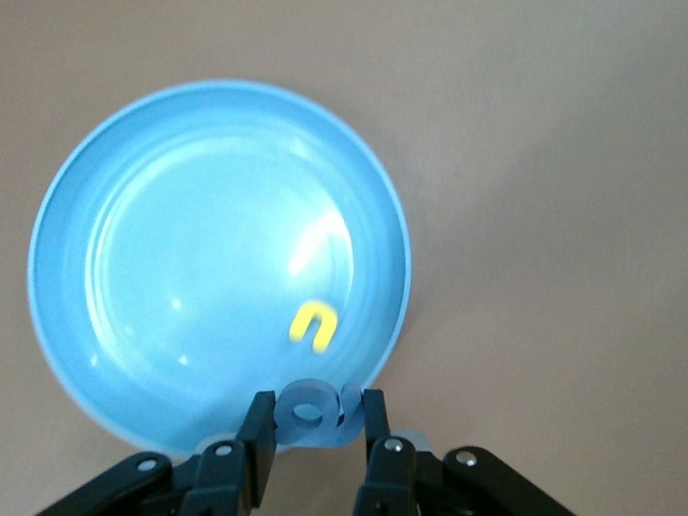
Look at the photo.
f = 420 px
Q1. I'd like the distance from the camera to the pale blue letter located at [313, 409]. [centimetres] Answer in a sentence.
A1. I'd estimate 14.9 cm.

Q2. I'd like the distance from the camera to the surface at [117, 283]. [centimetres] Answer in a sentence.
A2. I'd estimate 23.2 cm.

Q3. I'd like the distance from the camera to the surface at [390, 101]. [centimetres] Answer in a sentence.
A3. I'd estimate 25.1 cm.

